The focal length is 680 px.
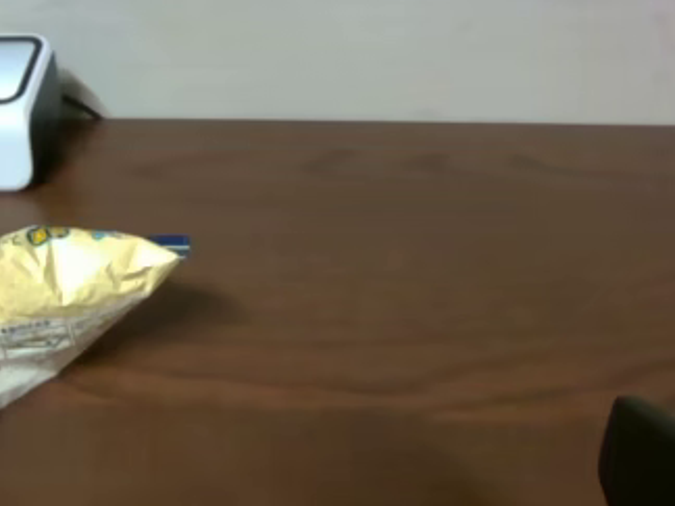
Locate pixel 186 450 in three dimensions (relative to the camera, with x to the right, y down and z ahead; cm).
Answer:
(-6.8, 8.8, 29.8)

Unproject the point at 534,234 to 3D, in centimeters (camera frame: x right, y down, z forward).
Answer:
(12.5, -1.3, 45.9)

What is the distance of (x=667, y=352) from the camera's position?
14.61 inches

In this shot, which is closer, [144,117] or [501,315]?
[501,315]

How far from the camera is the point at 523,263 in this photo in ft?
1.41

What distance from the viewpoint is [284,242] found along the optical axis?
43.8 centimetres

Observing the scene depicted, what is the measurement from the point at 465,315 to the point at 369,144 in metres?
0.22

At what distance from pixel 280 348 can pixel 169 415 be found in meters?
0.07

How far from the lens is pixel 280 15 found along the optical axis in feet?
1.83

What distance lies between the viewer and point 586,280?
420mm

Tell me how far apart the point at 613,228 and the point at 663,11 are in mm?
223

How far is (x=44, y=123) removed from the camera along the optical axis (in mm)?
492

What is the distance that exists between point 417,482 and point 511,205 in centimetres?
25.2

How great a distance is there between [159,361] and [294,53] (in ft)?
1.09

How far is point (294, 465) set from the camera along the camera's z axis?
0.30 metres

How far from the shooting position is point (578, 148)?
0.57m

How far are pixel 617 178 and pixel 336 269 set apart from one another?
24.6cm

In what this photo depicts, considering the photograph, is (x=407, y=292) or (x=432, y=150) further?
(x=432, y=150)

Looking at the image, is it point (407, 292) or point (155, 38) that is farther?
point (155, 38)

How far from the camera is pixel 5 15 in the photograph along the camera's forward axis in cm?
54.2

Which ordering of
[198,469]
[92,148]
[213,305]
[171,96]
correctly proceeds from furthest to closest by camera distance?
[171,96] → [92,148] → [213,305] → [198,469]

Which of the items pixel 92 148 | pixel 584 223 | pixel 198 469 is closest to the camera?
pixel 198 469

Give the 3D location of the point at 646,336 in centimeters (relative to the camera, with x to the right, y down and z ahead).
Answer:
(16.0, 4.3, 38.1)
